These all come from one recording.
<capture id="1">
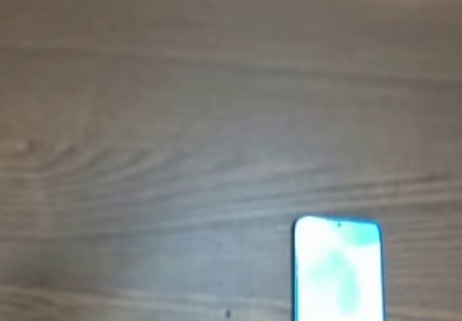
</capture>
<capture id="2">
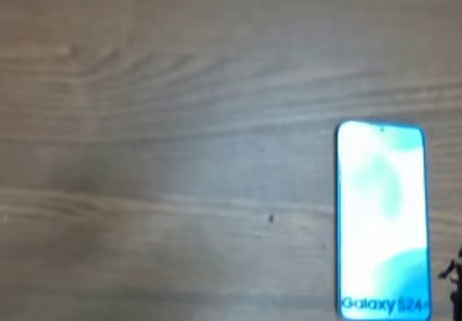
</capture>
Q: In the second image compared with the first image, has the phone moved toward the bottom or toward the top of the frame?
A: Toward the top
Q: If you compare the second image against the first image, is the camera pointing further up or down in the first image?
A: Up
